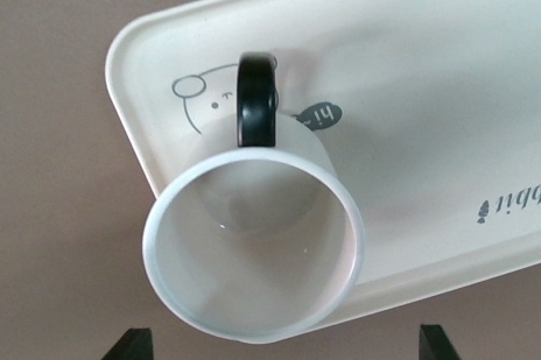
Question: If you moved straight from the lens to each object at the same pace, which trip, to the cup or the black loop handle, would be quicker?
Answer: the black loop handle

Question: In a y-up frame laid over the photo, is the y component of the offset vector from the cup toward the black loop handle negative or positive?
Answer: positive

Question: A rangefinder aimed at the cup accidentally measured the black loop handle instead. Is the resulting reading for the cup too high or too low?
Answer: too low

